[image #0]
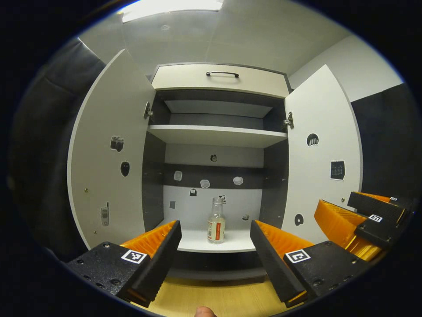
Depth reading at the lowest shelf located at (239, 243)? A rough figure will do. Its depth is about 40 cm.
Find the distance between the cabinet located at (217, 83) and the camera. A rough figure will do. The cabinet located at (217, 83) sits about 41 cm away.
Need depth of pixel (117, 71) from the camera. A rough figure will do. 20 cm.
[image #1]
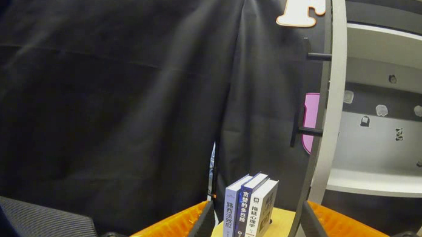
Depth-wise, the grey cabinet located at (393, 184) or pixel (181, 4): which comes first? That would be the grey cabinet located at (393, 184).
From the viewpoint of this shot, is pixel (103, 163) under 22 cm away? nope
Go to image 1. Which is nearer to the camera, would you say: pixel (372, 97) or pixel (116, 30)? That's pixel (116, 30).
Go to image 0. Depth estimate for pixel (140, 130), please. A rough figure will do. Somewhere near 38 cm.
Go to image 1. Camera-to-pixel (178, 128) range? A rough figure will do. I'd estimate 64 cm.
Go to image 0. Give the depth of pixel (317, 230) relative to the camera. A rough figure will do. Roughly 21 cm from the viewpoint.
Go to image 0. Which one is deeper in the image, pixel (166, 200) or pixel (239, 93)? Pixel (166, 200), I'd say.
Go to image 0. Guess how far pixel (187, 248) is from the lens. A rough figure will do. 36 cm, roughly.
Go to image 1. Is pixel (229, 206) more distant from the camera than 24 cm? yep
